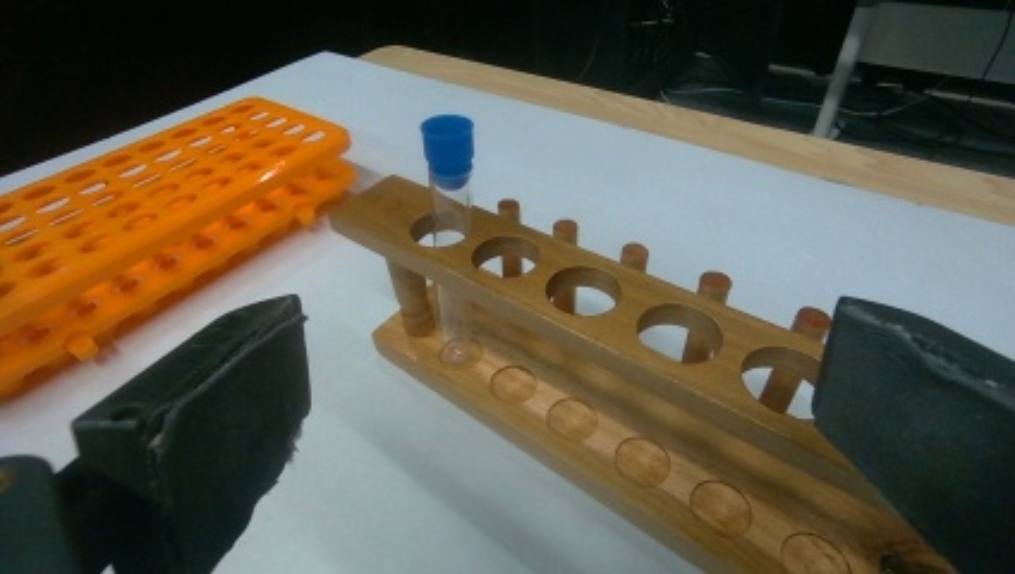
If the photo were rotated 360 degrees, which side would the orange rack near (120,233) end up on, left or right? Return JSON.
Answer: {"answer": "left"}
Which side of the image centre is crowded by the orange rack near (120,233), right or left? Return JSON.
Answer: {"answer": "left"}
